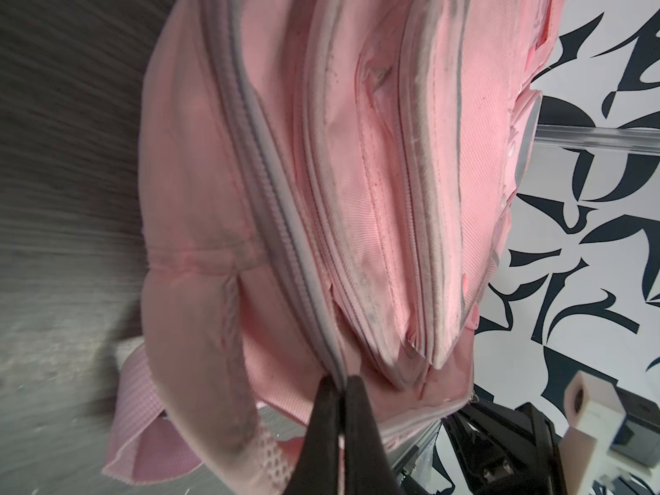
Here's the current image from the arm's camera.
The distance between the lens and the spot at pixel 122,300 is 11.5cm.
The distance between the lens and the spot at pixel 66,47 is 8.3cm.
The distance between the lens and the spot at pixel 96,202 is 9.9cm.
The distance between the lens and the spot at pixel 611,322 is 60.1cm.
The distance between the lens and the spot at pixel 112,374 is 12.0cm.
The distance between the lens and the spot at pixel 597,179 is 63.4cm.
